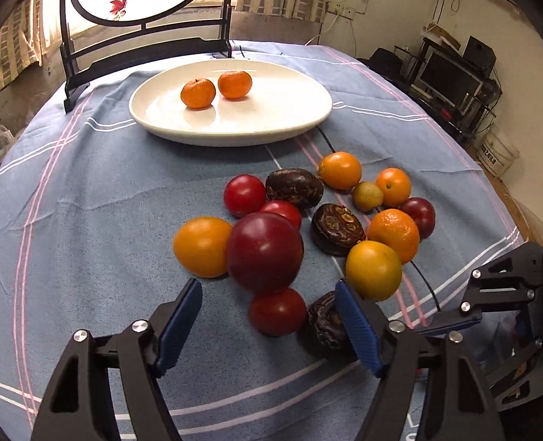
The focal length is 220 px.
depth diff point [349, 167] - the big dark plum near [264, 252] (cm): 8.8
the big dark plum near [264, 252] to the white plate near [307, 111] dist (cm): 23.6
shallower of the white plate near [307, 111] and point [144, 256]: point [144, 256]
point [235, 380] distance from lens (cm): 9.9
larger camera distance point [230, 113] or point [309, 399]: point [230, 113]
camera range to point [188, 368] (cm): 9.9
